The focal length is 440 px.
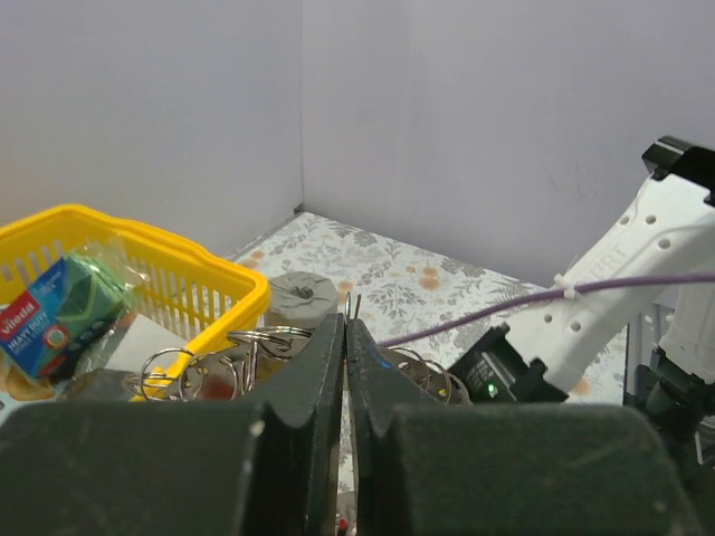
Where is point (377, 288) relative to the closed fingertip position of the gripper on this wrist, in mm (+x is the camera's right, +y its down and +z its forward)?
(54, 13, 673)

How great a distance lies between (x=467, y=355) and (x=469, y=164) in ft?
1.824

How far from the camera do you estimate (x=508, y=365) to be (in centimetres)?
35.2

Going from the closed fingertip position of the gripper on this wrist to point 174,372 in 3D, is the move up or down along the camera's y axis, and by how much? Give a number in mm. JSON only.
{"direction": "down", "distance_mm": 58}

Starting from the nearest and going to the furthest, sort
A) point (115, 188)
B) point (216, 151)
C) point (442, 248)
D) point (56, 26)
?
point (56, 26) < point (115, 188) < point (216, 151) < point (442, 248)

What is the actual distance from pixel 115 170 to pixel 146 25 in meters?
0.203

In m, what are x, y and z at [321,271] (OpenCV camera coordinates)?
(-0.054, 0.000, 0.860)

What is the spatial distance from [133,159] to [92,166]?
0.216 feet

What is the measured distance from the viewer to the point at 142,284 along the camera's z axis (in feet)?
1.573

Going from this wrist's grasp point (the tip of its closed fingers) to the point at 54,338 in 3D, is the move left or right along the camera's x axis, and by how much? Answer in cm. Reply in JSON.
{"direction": "left", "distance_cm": 29.7}

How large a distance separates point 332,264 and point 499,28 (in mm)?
505

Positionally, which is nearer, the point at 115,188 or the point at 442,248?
the point at 115,188

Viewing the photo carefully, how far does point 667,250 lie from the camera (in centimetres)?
30.3

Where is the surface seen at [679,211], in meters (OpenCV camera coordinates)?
(0.234, -0.043, 0.306)

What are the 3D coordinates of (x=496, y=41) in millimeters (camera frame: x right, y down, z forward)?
(247, -385, 726)

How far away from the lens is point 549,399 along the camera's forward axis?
0.339 metres

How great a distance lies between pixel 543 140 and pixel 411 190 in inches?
10.83

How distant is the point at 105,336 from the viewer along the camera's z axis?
45.1cm

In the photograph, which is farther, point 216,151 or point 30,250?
point 216,151

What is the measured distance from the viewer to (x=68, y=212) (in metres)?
0.523

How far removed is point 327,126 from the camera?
96.3 cm

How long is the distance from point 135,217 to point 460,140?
1.940 feet

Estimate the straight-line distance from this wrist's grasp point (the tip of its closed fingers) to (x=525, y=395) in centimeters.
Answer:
23.9

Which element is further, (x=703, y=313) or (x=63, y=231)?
(x=63, y=231)

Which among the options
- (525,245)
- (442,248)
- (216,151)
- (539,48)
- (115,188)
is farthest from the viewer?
(442,248)

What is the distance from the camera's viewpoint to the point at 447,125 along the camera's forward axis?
834 mm

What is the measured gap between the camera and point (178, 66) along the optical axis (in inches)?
25.88
